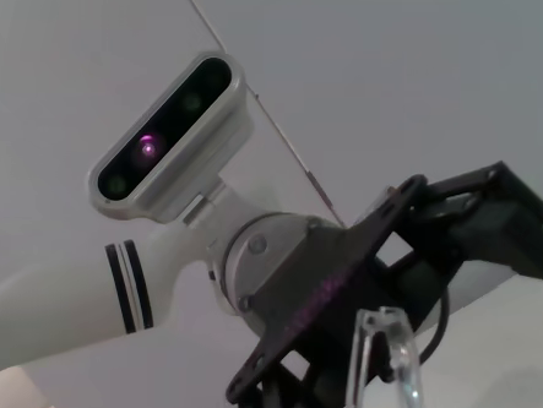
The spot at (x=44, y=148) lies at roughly 66.4 cm from the camera.
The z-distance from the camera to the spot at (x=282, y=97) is 66.7 cm.
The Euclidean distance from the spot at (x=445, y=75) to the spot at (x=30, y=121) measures 37.5 cm.
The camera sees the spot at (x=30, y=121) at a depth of 65.7 cm.
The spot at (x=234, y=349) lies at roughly 72.9 cm from the camera.
